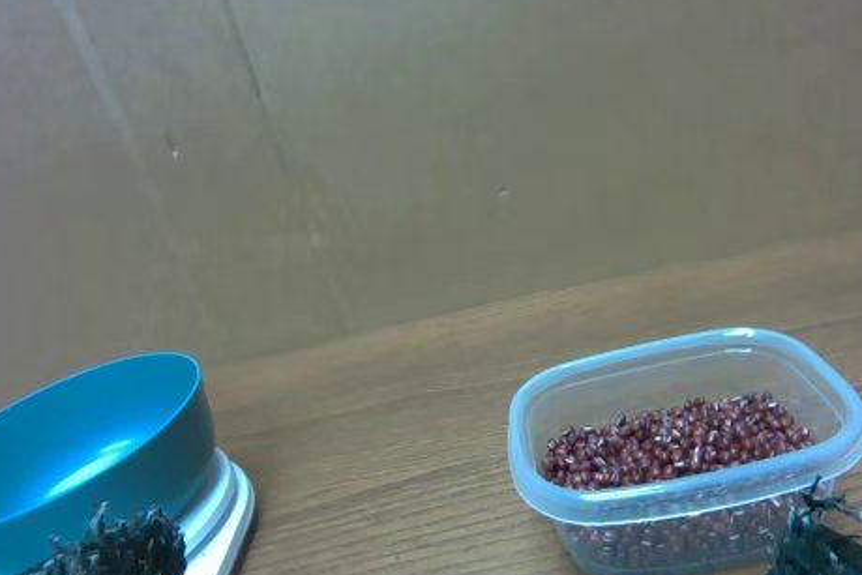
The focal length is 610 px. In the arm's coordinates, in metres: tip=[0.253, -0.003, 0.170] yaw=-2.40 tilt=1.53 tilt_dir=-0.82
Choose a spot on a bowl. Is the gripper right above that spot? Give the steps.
Bowl: at (698, 523)
Where the gripper would land: below the picture
Offset right in the picture ≈ 0.062 m
Offset up in the picture ≈ 0.126 m
Picture right, in the arm's axes = (cos(yaw), sin(yaw)) = (cos(-2.40), sin(-2.40)) = (-0.737, -0.675)
Picture up, in the arm's axes = (-sin(yaw), cos(yaw)) = (0.675, -0.737)
Move = offset right * picture right + offset up * picture up = 0.062 * (-0.737, -0.675) + 0.126 * (0.675, -0.737) = (0.039, -0.135) m
New position = tip + move = (0.253, -0.003) + (0.039, -0.135) = (0.292, -0.138) m
Distance to move = sqrt(0.039^2 + (-0.135)^2) = 0.141 m
Lined up (within 0.02 m)? 0.141 >= 0.02, so no
